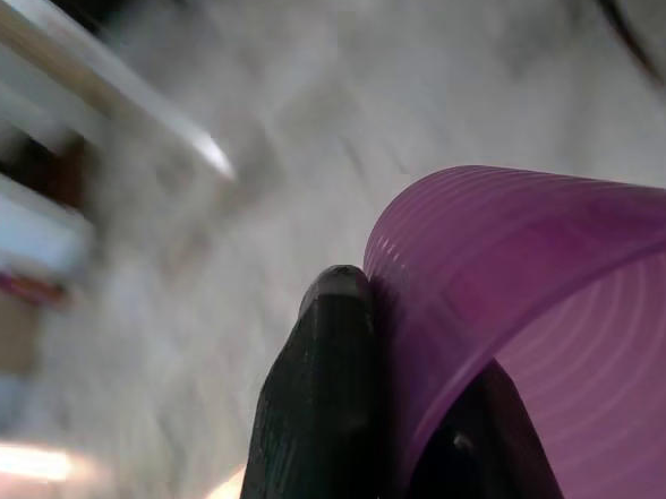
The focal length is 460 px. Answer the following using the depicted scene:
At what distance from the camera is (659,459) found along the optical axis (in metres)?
0.117

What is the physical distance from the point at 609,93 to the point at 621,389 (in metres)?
0.984

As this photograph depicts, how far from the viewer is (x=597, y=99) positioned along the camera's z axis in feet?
2.991

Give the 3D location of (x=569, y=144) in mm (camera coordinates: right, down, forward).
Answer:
(472, -211, 902)

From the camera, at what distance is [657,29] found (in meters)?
0.914

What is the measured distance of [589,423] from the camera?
126mm

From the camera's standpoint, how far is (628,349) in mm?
121

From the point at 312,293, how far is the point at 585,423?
9.8cm

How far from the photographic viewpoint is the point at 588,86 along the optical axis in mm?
927

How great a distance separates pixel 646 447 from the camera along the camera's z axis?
11.9 centimetres

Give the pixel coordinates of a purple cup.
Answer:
(541, 281)

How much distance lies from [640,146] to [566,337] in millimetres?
922

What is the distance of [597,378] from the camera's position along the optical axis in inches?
4.96

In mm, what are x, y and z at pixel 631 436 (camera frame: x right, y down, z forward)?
(80, 50, 121)
